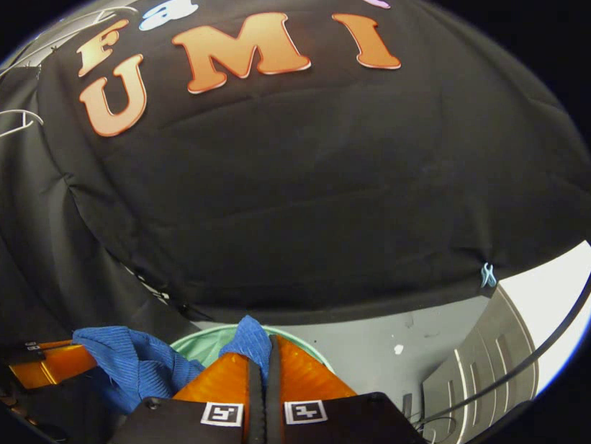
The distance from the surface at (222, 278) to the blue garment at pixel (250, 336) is 33.7 inches.
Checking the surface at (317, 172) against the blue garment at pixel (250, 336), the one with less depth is the blue garment at pixel (250, 336).
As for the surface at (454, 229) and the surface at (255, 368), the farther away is the surface at (454, 229).
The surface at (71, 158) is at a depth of 22.4 inches.
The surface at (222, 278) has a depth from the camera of 35.7 inches.
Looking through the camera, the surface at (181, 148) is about 25.3 inches away.
